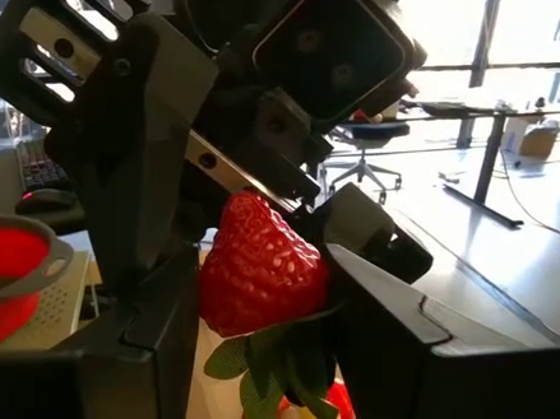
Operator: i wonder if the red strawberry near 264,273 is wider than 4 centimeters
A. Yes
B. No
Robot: B.
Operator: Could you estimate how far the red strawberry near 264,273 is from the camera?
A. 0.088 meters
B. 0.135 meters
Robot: A.
